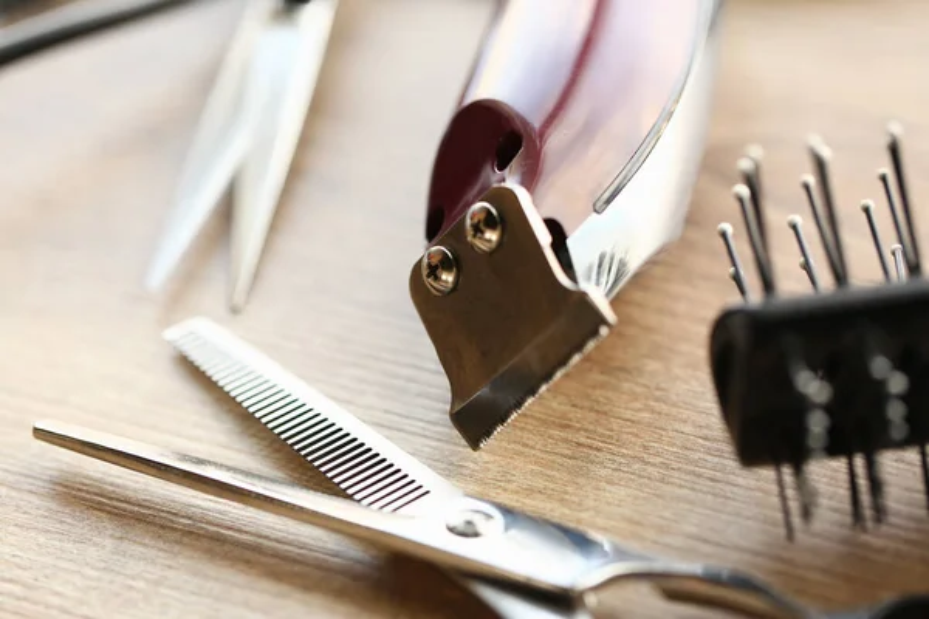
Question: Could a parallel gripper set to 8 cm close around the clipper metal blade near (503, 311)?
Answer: Yes

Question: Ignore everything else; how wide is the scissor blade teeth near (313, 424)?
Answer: 0.9 cm

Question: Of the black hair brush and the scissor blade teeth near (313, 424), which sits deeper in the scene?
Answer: The scissor blade teeth

